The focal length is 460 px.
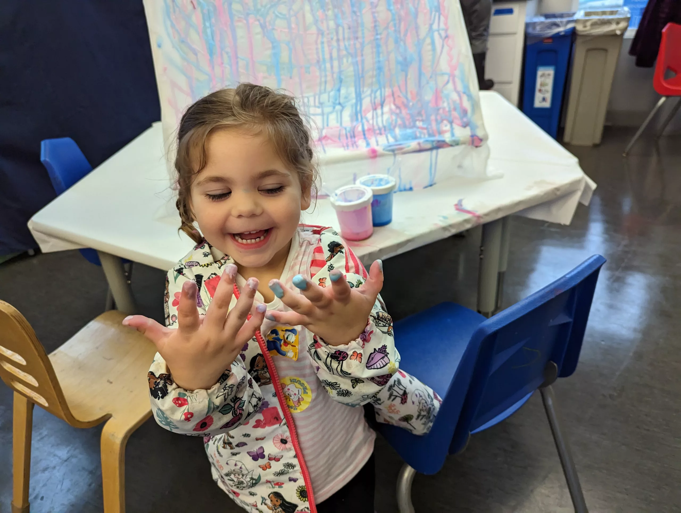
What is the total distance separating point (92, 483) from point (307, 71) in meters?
1.38

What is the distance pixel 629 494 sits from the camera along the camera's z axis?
1242mm

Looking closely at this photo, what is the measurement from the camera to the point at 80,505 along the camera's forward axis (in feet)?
4.40

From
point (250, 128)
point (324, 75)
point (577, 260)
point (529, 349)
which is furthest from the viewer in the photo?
point (577, 260)

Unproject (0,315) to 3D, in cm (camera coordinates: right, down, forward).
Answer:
(-60, 10, 81)

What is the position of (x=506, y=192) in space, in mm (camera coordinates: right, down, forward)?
(463, -178, 1287)

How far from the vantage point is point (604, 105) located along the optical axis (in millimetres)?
3443

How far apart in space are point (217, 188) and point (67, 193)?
1118 mm

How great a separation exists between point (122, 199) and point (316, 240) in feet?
3.06

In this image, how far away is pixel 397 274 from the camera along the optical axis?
225 cm

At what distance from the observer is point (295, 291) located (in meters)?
0.64

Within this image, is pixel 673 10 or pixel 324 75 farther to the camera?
pixel 673 10

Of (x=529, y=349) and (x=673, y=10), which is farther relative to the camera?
(x=673, y=10)

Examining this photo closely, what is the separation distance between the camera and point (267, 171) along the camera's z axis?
2.20 ft

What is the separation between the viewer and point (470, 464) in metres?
1.35

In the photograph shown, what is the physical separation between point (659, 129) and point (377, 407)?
12.2 ft

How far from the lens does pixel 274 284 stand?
507 millimetres

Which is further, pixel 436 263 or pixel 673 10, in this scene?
pixel 673 10

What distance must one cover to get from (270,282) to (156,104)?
2.92m

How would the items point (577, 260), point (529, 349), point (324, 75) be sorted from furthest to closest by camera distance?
point (577, 260) > point (324, 75) > point (529, 349)

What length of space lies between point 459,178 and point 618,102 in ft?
10.9

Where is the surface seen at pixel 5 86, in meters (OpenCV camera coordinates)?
(-1.72, -0.87, 2.36)

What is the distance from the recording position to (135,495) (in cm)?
136
